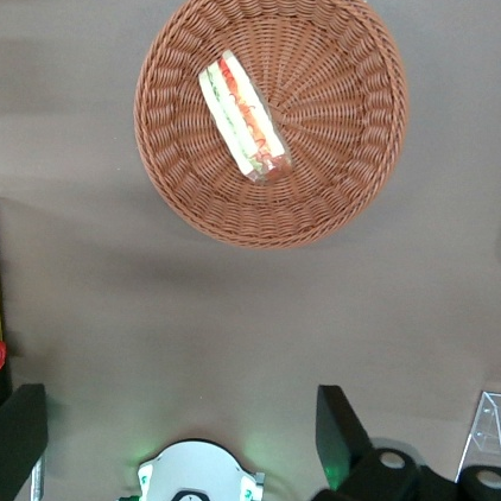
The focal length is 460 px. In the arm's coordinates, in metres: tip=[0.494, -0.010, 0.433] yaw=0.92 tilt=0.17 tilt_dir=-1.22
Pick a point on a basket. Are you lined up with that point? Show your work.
Basket: pixel (335, 96)
Where the gripper would land: (239, 180)
Error right in the image ≈ 0.109 m
Error up in the image ≈ 0.098 m
Image right, in the arm's axes = (cos(yaw), sin(yaw)) = (cos(0.92), sin(0.92)) = (0.606, 0.796)
Image up, in the arm's axes = (-sin(yaw), cos(yaw)) = (-0.796, 0.606)
Move = error right × image right + error up × image up = 0.109 × (0.606, 0.796) + 0.098 × (-0.796, 0.606) = (-0.012, 0.146) m
Target = tip + move = (0.494, -0.010) + (-0.012, 0.146) = (0.482, 0.136) m
Distance to move = √((-0.012)² + 0.146²) = 0.146 m
Lined up (within 0.02 m)? 0.146 ≥ 0.02, so no
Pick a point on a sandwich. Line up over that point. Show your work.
Sandwich: pixel (242, 118)
Where the gripper would land: (239, 180)
Error right in the image ≈ 0.006 m
Error up in the image ≈ 0.079 m
Image right, in the arm's axes = (cos(yaw), sin(yaw)) = (cos(0.92), sin(0.92)) = (0.606, 0.796)
Image up, in the arm's axes = (-sin(yaw), cos(yaw)) = (-0.796, 0.606)
Move = error right × image right + error up × image up = 0.006 × (0.606, 0.796) + 0.079 × (-0.796, 0.606) = (-0.059, 0.053) m
Target = tip + move = (0.494, -0.010) + (-0.059, 0.053) = (0.435, 0.043) m
Distance to move = √((-0.059)² + 0.053²) = 0.079 m
Lined up before the move (within 0.02 m)? 0.079 ≥ 0.02, so no
